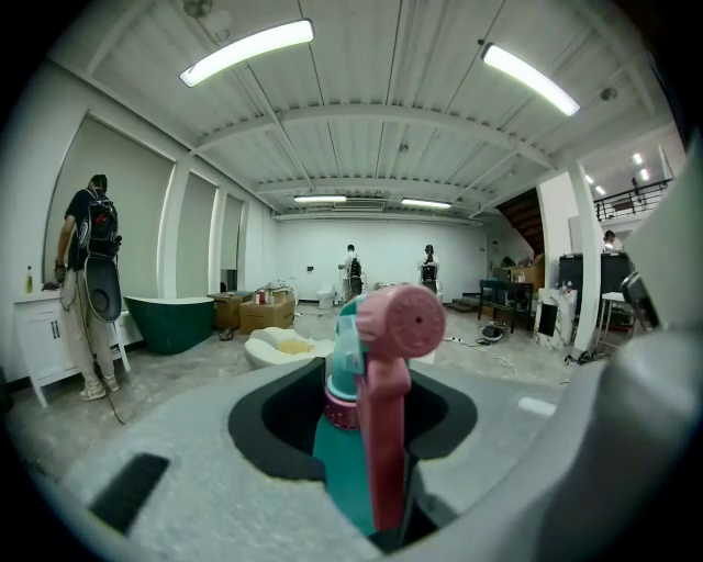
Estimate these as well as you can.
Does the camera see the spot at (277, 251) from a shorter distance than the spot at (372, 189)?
No.

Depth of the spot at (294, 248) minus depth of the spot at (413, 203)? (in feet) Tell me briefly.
Roughly 4.1 ft farther from the camera.

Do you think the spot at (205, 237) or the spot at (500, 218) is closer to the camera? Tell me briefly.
It looks like the spot at (205, 237) is nearer.

